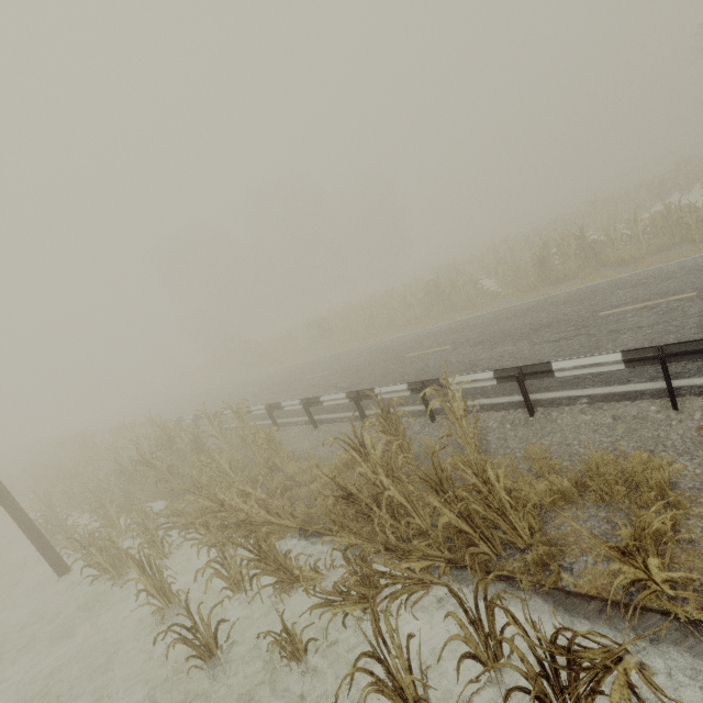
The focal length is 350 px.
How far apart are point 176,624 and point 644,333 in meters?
9.43

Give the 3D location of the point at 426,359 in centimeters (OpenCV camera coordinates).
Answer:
(242, 26, 1129)

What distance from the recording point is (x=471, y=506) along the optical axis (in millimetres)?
3691

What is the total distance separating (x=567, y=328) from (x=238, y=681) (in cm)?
955

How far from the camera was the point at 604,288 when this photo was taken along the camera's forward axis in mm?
10523

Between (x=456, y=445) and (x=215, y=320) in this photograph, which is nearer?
(x=456, y=445)

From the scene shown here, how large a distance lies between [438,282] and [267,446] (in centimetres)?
1311

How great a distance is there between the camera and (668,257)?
11.3m

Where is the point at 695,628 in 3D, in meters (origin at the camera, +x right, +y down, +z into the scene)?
(3.00, 2.42, 3.06)

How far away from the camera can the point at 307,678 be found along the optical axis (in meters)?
4.44

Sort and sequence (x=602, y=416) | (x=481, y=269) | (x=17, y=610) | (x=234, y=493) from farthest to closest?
(x=481, y=269), (x=17, y=610), (x=234, y=493), (x=602, y=416)

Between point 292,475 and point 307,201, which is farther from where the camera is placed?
point 307,201

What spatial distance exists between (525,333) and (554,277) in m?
6.94

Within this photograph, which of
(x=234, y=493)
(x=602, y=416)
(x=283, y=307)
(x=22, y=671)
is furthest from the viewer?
(x=283, y=307)

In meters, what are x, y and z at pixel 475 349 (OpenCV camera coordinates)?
(3.60, -0.05, 10.23)

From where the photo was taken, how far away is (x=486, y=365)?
8.95m

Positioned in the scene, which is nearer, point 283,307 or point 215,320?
point 215,320

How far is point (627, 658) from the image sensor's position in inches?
123

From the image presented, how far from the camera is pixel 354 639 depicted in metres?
4.87

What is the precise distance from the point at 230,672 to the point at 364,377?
863 cm

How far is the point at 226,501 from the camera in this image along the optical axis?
6461 mm
